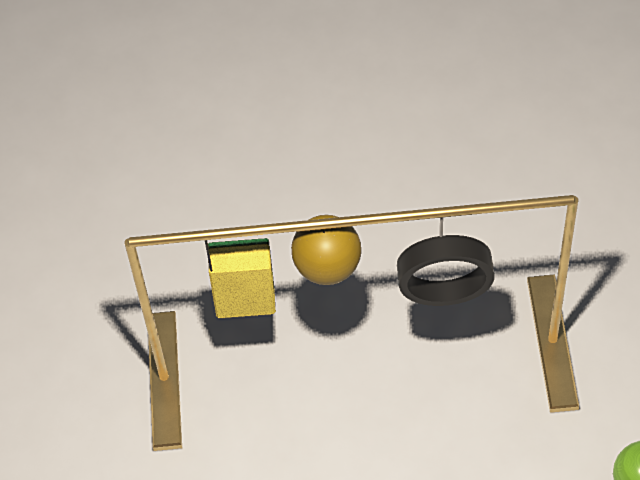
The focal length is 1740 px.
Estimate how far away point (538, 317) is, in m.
1.851
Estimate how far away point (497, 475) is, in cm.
177.0
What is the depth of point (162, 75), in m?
2.059
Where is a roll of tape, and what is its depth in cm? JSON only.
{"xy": [443, 253], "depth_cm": 163.1}
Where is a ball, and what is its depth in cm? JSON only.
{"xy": [326, 253], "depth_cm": 161.5}
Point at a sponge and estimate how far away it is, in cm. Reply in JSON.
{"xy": [242, 278], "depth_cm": 167.2}
